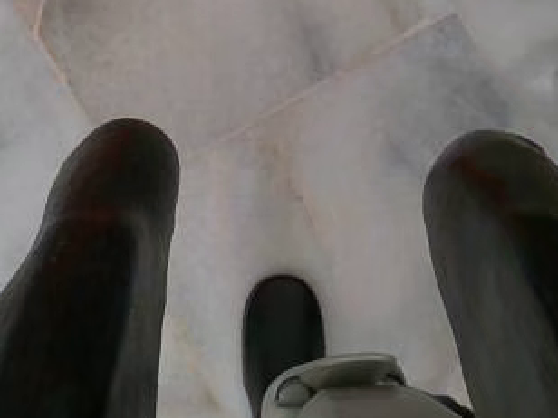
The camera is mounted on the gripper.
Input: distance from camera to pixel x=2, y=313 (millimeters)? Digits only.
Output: 66
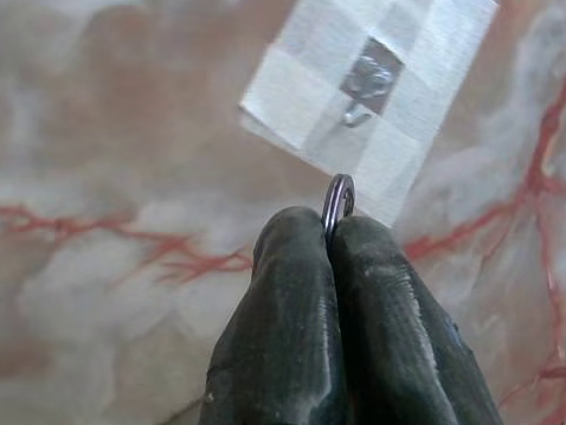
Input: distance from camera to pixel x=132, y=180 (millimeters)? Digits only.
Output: 183
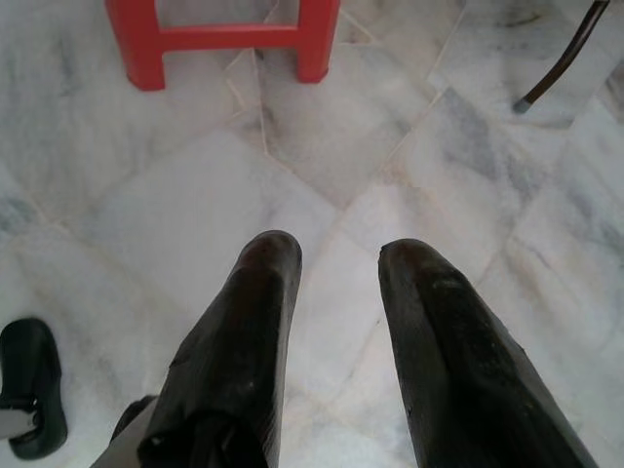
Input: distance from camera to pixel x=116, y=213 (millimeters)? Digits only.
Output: 631
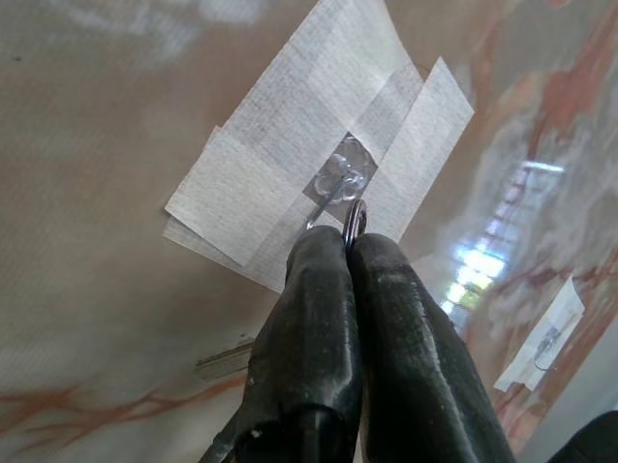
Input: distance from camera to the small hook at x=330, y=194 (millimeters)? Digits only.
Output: 129
